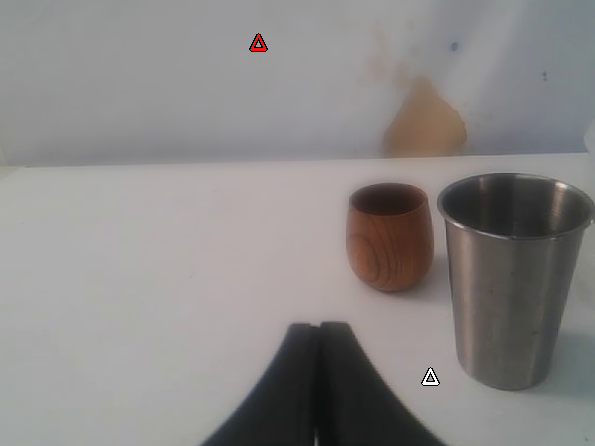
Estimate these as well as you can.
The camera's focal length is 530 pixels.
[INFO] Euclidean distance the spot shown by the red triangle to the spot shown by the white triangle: 49.3 cm.
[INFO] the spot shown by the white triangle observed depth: 36.9 cm.
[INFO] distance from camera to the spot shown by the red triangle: 69.6 cm.
